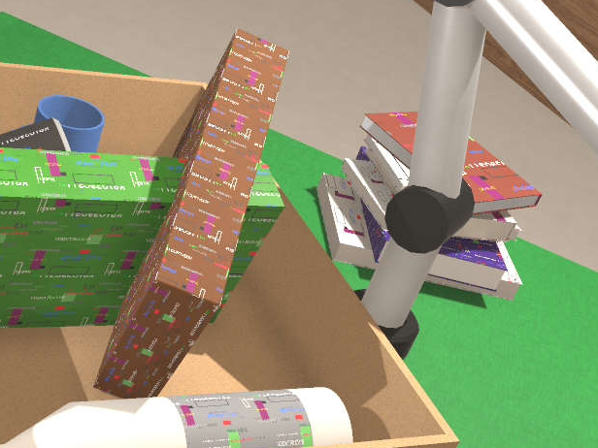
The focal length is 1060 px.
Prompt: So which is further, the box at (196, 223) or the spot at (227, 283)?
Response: Of the two, the box at (196, 223) and the spot at (227, 283), the farther is the spot at (227, 283).

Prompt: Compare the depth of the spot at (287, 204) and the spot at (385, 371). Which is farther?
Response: In this photo, of the spot at (287, 204) and the spot at (385, 371), the more distant one is the spot at (287, 204).

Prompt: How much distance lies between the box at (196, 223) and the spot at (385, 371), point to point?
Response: As the crow flies, the box at (196, 223) to the spot at (385, 371) is 23.1 cm.

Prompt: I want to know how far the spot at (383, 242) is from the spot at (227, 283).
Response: Measured point to point, the spot at (383, 242) and the spot at (227, 283) are 26.4 cm apart.

